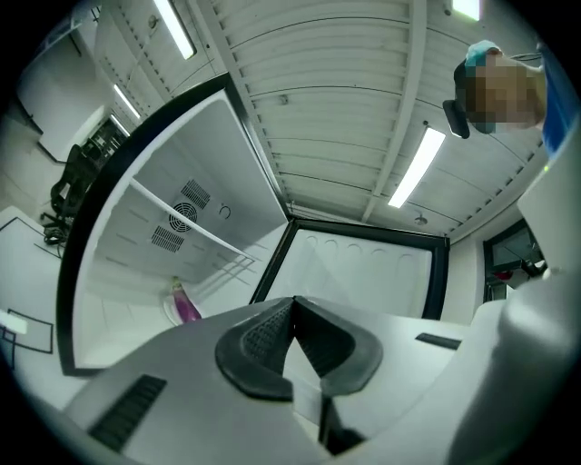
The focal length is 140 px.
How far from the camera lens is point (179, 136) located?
0.685 ft

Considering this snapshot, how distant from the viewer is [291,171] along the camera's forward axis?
2520 mm

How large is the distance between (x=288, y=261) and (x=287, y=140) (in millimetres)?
2167

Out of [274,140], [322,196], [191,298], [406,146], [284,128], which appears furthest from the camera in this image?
[322,196]

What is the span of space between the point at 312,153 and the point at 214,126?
2116mm

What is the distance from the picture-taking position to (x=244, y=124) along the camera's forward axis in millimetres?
177

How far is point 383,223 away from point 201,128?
300.4 cm

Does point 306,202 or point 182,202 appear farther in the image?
point 306,202

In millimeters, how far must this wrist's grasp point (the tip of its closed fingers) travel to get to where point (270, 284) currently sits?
264

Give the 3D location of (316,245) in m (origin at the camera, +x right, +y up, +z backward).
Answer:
(0.064, -0.038, -0.356)

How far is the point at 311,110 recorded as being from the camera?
4.460 ft

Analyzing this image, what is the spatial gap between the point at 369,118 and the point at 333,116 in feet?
1.366

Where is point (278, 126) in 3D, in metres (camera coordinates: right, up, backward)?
(-0.207, 1.558, -1.754)

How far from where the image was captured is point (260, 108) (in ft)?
5.094

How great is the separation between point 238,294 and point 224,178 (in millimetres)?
328

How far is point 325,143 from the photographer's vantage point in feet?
5.598

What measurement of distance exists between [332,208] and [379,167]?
57.34 inches

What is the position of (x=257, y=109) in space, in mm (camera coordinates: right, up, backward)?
(-507, 1776, -1582)

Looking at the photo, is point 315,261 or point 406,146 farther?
point 406,146

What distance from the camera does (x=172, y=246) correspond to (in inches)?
11.81

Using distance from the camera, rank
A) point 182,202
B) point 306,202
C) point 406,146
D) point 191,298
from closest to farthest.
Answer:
point 182,202, point 191,298, point 406,146, point 306,202

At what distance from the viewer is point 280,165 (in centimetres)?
250.9

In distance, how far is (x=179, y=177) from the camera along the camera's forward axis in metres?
0.266

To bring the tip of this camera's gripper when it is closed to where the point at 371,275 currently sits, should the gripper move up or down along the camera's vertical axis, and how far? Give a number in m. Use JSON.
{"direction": "down", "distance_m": 0.039}

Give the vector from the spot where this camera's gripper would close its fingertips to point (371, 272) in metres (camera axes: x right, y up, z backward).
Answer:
(0.159, -0.032, -0.149)

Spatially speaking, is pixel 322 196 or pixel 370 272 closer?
pixel 370 272

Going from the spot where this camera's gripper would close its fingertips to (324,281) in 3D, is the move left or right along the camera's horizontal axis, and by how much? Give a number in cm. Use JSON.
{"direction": "right", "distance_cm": 6.6}
